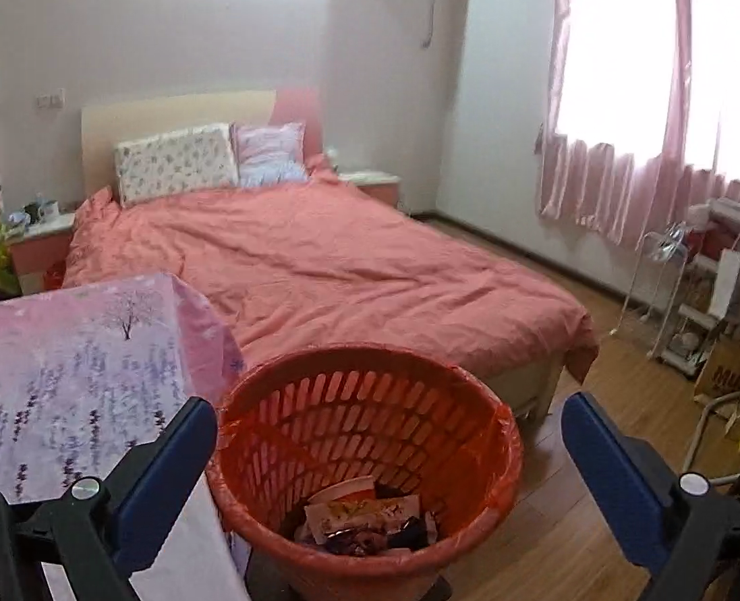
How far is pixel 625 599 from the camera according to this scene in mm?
693

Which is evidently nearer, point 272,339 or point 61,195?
point 272,339

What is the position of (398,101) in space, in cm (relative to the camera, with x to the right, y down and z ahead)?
(19.6, -145.5, 280.8)

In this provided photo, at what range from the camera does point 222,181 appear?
207.9cm

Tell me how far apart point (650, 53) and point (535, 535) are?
230.7 centimetres

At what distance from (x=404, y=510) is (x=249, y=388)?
250 millimetres

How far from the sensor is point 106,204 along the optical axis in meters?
1.766

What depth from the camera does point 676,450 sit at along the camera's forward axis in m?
1.139

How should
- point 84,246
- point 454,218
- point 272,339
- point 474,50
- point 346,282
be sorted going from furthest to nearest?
point 454,218 > point 474,50 > point 84,246 > point 346,282 > point 272,339

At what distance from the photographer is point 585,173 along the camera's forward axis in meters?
2.152

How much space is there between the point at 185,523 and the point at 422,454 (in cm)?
32.0

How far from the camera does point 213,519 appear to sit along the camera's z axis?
0.250 m

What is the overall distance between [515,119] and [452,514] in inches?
107.21

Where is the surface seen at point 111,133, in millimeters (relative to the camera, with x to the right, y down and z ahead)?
(-1425, -881, 1823)

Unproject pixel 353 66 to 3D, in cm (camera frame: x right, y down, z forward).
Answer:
(-12.7, -158.3, 251.5)

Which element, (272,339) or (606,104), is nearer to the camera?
(272,339)

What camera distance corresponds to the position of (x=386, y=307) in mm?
1062

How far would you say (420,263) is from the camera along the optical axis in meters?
1.343

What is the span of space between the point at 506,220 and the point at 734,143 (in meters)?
1.708

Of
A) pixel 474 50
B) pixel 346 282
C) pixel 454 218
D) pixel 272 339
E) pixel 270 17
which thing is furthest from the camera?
pixel 454 218

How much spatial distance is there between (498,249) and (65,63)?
3069 millimetres

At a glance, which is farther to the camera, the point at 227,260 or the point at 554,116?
the point at 554,116

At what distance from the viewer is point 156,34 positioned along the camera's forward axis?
177.7 centimetres
